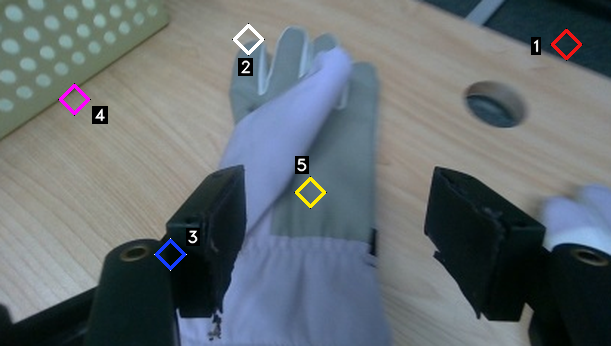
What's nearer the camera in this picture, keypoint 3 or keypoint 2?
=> keypoint 3
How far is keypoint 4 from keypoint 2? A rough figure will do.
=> around 153 millimetres
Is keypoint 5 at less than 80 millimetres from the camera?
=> no
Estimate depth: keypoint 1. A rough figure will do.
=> around 1174 millimetres
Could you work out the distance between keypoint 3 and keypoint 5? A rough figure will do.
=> around 128 millimetres
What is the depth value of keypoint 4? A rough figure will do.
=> around 260 millimetres
